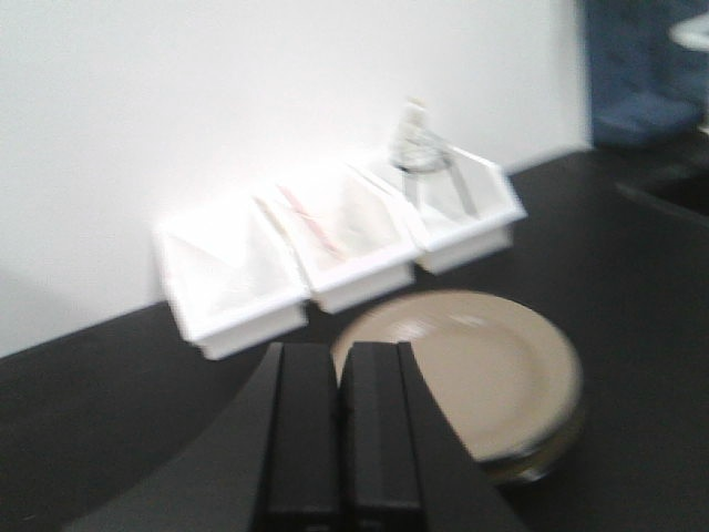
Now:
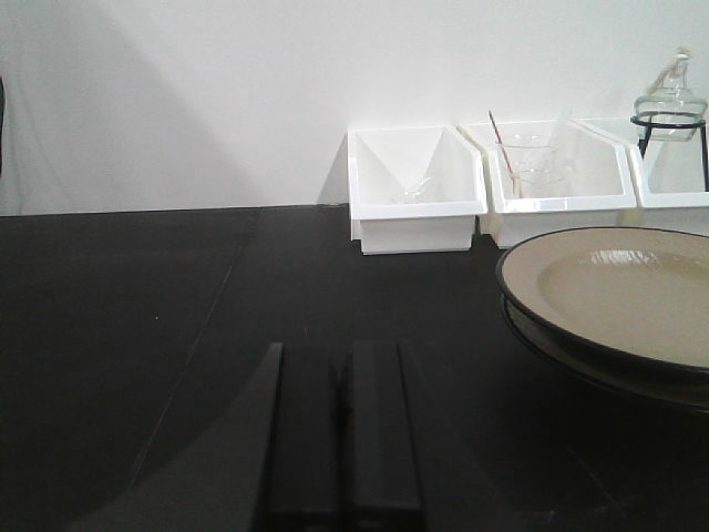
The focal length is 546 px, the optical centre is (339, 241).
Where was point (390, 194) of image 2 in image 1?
[218, 276]
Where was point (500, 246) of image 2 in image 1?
[327, 313]
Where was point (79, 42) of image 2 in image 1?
out of view
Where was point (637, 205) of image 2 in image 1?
[422, 250]
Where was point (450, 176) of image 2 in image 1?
[267, 256]
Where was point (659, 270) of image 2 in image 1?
[445, 329]
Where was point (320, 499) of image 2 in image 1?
on the gripper
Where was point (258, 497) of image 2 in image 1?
on the gripper
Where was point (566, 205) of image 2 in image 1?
[368, 267]
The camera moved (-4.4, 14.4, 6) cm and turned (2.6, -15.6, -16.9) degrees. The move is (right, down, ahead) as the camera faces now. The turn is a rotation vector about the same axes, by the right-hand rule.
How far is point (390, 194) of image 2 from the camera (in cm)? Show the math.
Match in image 1: (218, 276)
Lens distortion: small
Without the rotation = (218, 276) rotated by (-2.6, 15.6, 16.9) degrees = (358, 285)
Parallax in y = 285 - 194 = 91 px
Pixels from centre = 285 - 241 = 44 px
Depth = (focal length × move down - pixels from centre × move ahead) / parallax = (546 × 14.4 - 44 × 6) / 91 = (7862.4 - 264) / 91 = 7598.4 / 91 = 83.5 cm
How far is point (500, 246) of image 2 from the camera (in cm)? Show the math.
Match in image 1: (327, 313)
Lens distortion: small
Without the rotation = (327, 313) rotated by (-2.6, 15.6, 16.9) degrees = (452, 356)
Parallax in y = 356 - 246 = 110 px
Pixels from centre = 356 - 241 = 115 px
Depth = (focal length × move down - pixels from centre × move ahead) / parallax = (546 × 14.4 - 115 × 6) / 110 = (7862.4 - 690) / 110 = 7172.4 / 110 = 65.2 cm
